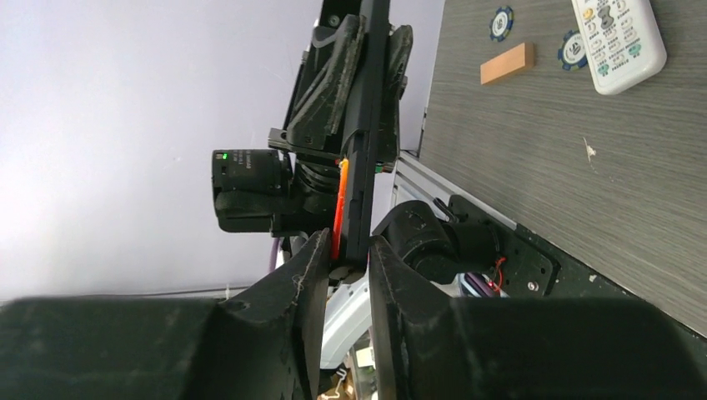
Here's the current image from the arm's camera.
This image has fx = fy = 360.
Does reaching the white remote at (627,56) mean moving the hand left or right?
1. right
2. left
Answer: 1. right
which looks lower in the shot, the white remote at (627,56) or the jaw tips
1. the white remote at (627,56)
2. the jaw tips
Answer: 2. the jaw tips
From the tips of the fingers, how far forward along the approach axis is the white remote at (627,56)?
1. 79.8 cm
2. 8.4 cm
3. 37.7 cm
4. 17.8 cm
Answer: 4. 17.8 cm
